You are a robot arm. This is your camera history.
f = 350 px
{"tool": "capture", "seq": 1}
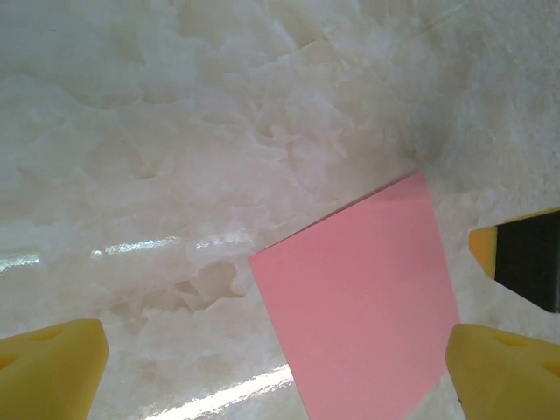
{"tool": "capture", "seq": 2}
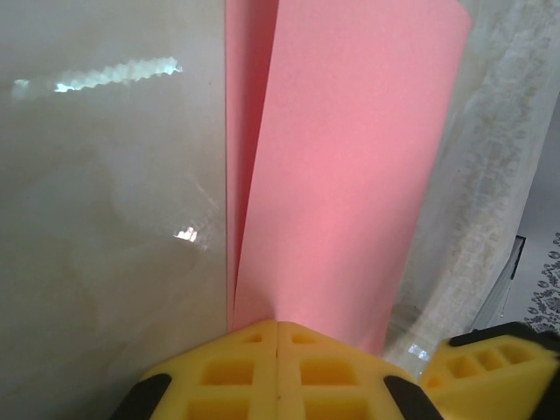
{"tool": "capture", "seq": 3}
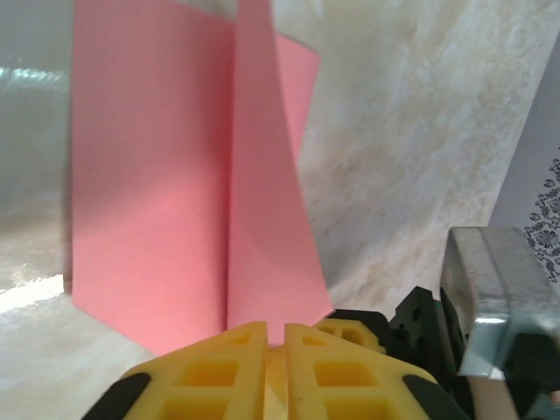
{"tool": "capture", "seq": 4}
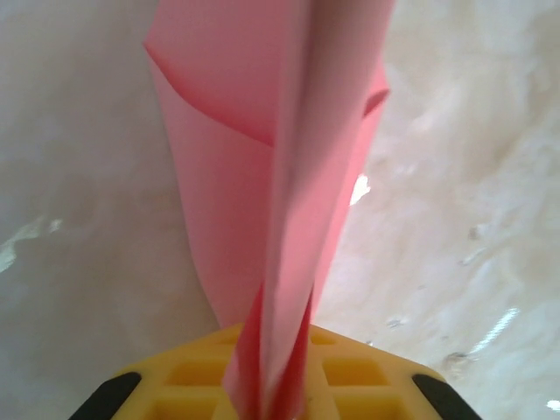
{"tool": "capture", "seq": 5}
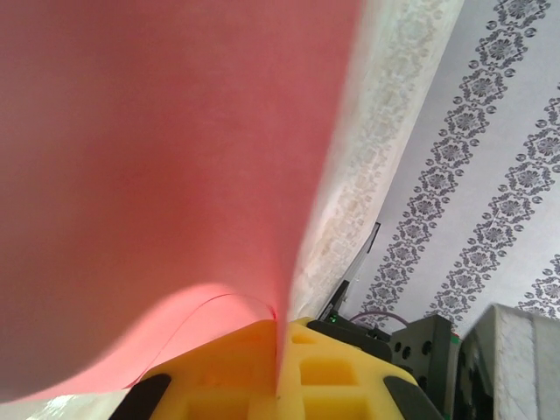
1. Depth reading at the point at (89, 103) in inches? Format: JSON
{"value_in": 2.8}
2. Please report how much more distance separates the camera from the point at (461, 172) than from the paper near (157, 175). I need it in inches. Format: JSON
{"value_in": 21.6}
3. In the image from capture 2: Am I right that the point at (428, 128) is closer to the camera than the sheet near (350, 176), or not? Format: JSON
{"value": false}
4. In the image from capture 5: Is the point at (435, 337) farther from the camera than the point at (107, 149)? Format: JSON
{"value": true}
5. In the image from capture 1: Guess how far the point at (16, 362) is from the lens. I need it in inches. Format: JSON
{"value_in": 2.7}
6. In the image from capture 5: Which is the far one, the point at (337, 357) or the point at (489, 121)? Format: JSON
{"value": "point at (489, 121)"}
